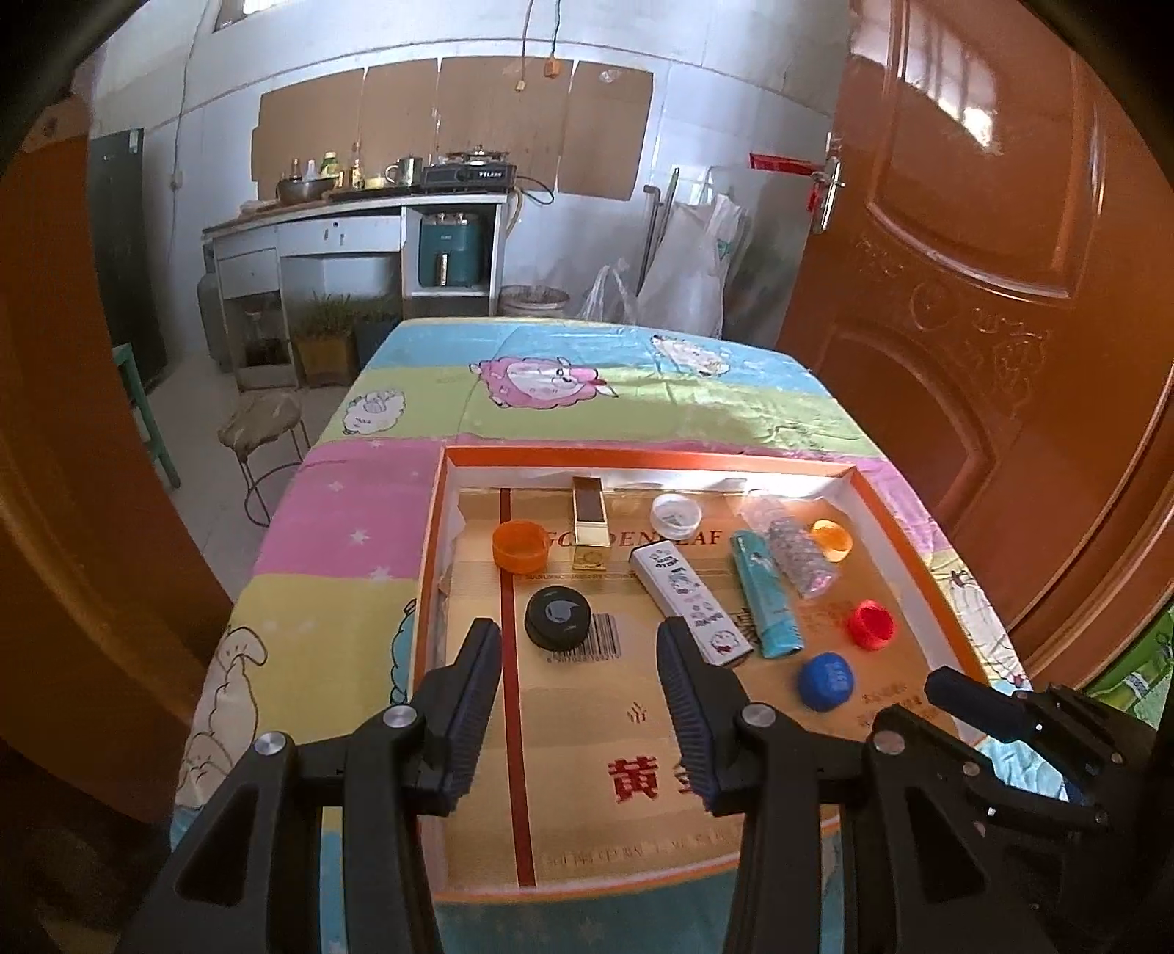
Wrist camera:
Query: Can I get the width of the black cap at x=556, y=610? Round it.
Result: 3 cm
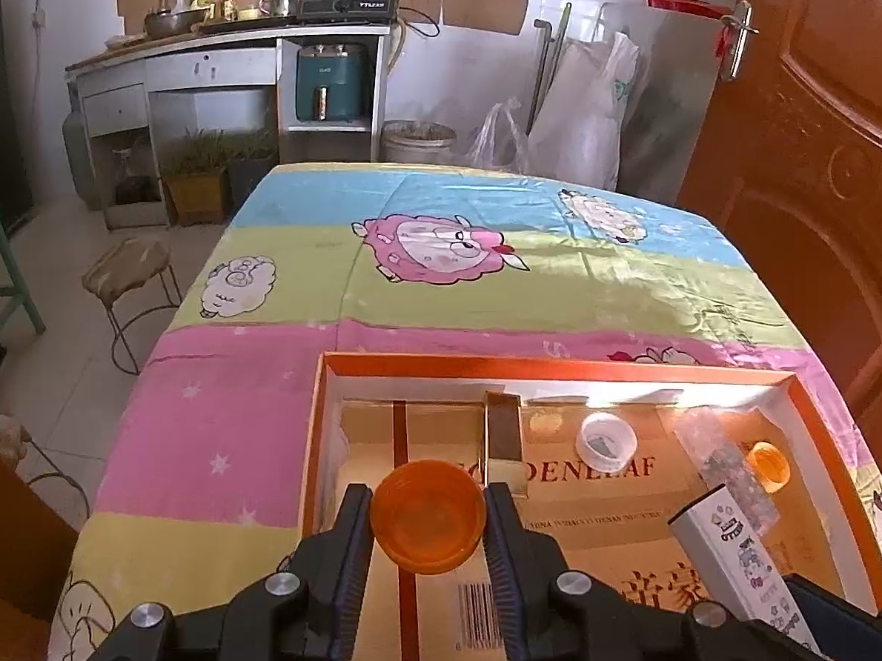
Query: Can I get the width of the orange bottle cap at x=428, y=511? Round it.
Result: 3 cm
